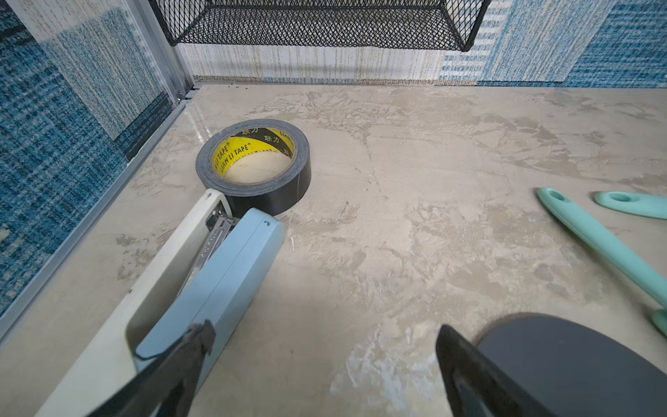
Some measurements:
In the tool frame, the tape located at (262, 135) is offset from the fingertips by 6.5 cm to the left, 3.4 cm up and 19.5 cm forward.
